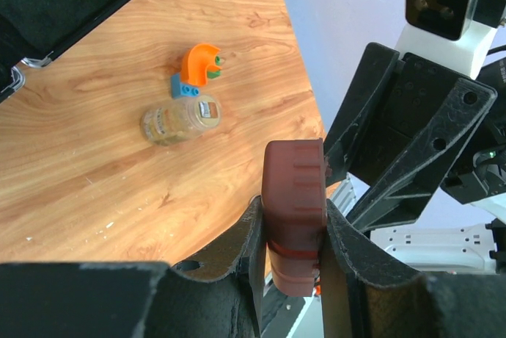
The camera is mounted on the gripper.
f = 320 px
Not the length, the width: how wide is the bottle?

0.047 m

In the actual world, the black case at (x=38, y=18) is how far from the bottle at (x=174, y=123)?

0.145 m

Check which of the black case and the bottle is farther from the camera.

the bottle

